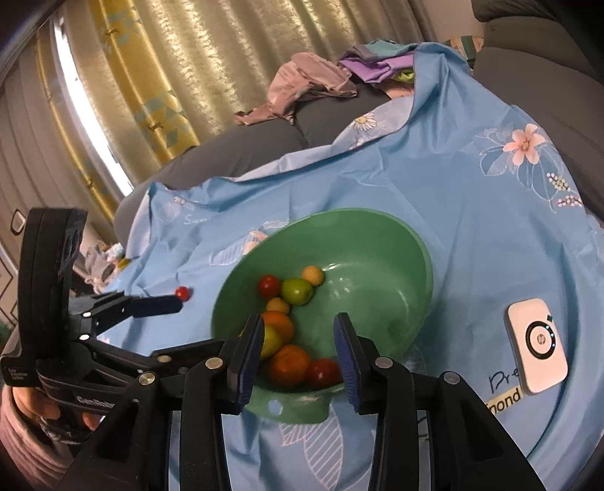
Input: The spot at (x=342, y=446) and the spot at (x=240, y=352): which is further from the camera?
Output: The spot at (x=342, y=446).
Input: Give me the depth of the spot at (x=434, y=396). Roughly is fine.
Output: 6 centimetres.
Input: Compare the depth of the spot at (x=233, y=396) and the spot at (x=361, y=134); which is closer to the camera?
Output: The spot at (x=233, y=396).
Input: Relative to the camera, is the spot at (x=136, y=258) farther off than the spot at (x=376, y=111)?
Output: Yep.
